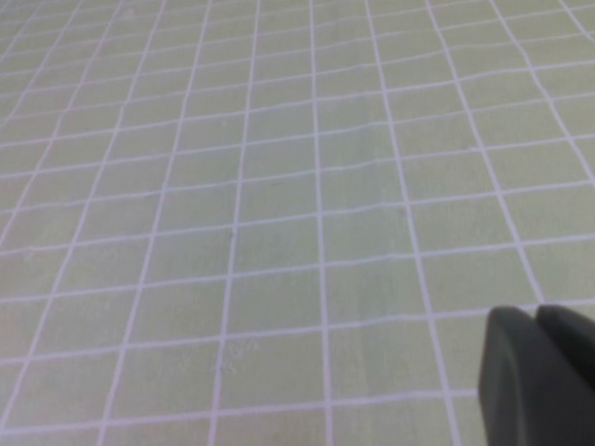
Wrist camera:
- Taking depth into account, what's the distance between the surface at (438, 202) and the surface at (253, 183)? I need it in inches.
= 4.7
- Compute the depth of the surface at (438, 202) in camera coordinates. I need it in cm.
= 36.2
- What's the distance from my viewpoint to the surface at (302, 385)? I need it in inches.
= 11.2
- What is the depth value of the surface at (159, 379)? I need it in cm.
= 29.9
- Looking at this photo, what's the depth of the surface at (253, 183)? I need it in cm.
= 40.6
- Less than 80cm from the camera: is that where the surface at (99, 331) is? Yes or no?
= yes
